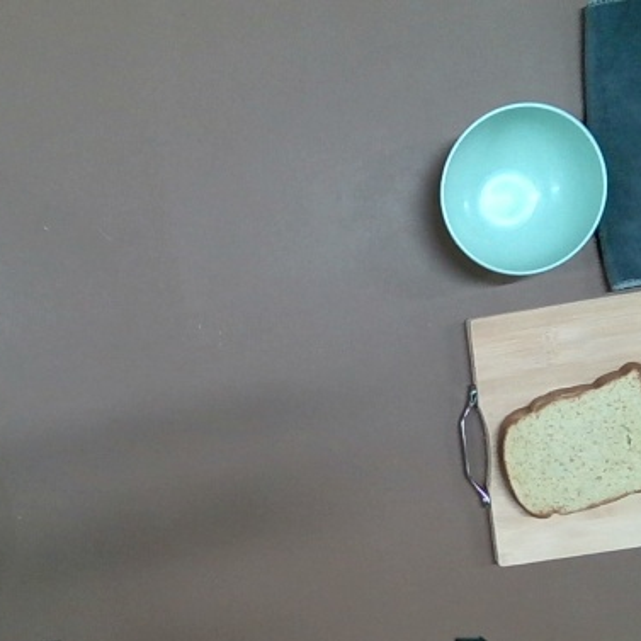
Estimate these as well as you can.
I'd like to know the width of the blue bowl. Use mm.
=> Roughly 132 millimetres.
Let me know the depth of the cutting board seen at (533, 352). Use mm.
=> Roughly 590 millimetres.
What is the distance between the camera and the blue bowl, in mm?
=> Estimated at 561 millimetres.
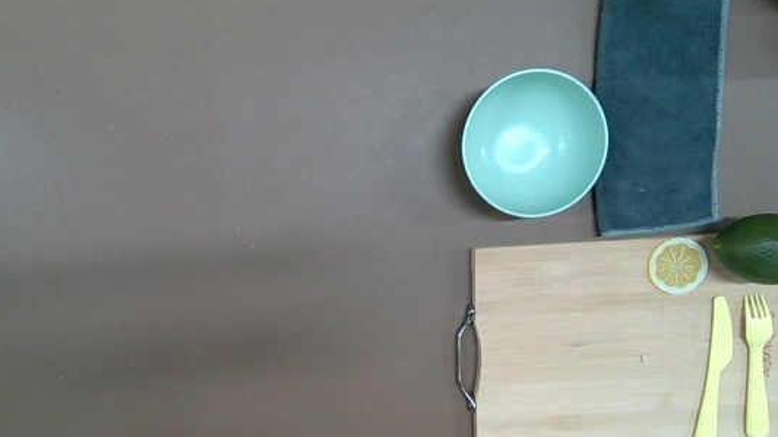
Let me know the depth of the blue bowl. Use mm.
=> Roughly 554 millimetres.
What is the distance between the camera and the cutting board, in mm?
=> Estimated at 588 millimetres.
